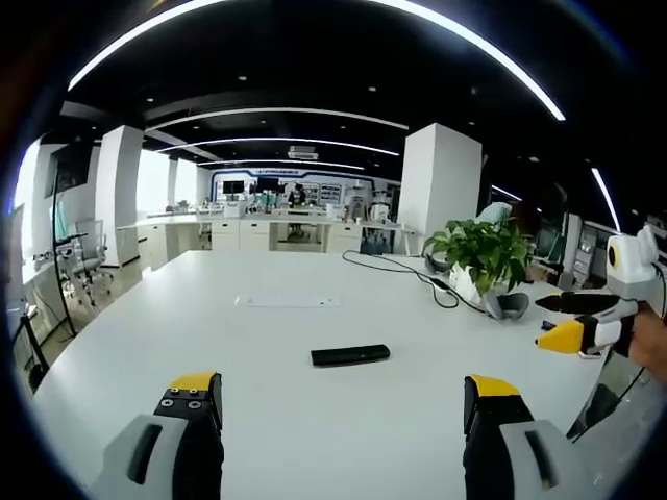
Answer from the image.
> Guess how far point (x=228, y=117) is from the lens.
~2.93 meters
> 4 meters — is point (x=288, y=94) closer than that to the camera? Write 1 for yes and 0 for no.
1
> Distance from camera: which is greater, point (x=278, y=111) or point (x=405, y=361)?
Point (x=278, y=111)
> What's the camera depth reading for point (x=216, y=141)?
~3.72 meters
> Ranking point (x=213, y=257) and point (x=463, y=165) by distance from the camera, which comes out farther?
Point (x=463, y=165)
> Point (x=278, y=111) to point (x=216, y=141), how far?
~1.86 meters
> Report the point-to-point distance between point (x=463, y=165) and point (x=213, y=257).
~3.30 meters
